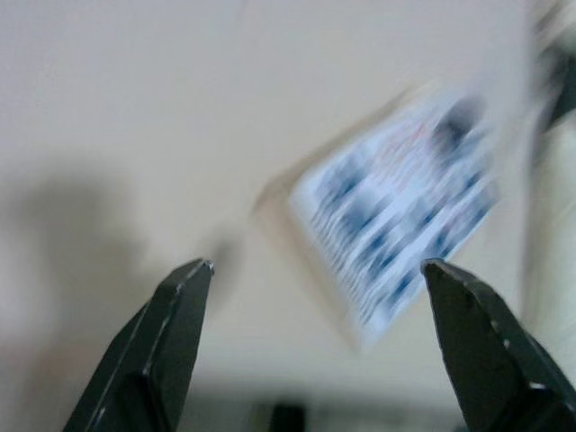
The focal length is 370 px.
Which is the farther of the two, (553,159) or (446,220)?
(553,159)

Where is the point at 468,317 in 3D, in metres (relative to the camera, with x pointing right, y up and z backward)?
(0.042, -0.025, -0.086)

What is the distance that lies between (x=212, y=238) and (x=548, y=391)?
20.1cm

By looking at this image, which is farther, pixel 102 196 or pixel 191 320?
pixel 102 196

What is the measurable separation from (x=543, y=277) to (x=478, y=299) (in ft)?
1.072

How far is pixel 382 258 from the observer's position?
277mm

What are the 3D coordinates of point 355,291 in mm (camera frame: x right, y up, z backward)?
(47, -56, -263)

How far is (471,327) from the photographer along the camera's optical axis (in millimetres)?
85

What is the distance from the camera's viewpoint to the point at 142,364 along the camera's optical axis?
0.221 ft

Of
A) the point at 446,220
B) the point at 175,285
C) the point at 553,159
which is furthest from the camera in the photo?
the point at 553,159

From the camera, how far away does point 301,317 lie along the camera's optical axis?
0.245 metres

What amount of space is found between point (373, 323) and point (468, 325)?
0.184 metres

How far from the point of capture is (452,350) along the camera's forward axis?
0.095 metres

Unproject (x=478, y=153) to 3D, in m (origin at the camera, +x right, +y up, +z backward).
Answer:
(0.181, 0.058, -0.351)

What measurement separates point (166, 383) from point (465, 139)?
1.157ft

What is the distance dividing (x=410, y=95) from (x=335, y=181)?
0.132m

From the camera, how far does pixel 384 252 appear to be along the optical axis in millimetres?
279

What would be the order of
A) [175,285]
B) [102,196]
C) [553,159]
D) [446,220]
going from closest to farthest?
[175,285] → [102,196] → [446,220] → [553,159]

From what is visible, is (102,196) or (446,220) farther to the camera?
(446,220)

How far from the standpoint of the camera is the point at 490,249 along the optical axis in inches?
12.62

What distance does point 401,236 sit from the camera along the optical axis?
0.287 m

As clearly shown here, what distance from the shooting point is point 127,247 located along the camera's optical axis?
21.8 centimetres
